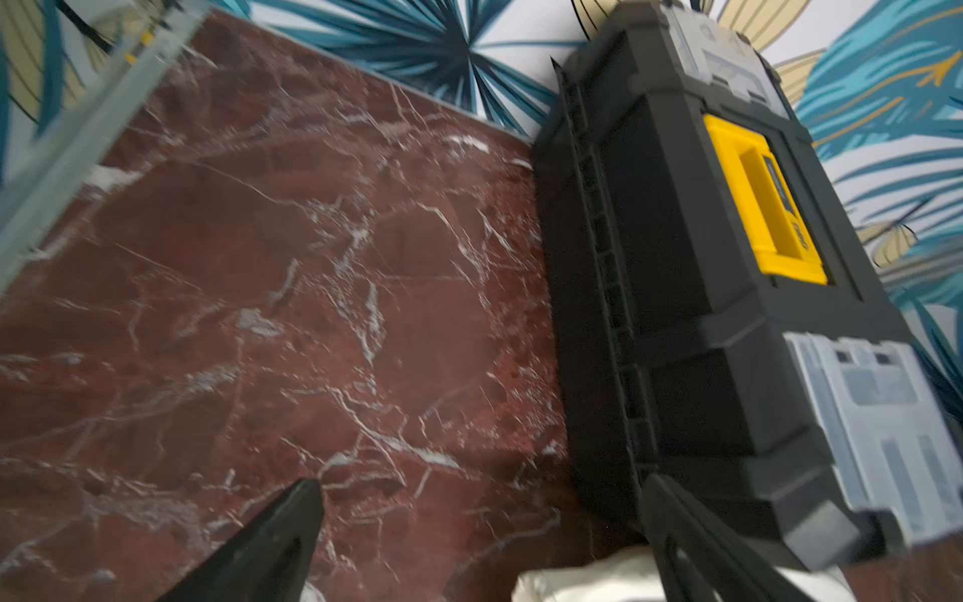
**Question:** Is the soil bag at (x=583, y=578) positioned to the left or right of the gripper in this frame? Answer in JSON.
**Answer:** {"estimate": "right"}

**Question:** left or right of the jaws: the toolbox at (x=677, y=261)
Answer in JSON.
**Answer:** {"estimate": "right"}

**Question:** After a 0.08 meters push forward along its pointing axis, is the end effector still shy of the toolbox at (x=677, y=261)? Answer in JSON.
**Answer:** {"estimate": true}

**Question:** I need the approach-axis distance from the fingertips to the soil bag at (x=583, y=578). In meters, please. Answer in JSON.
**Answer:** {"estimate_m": 0.041}

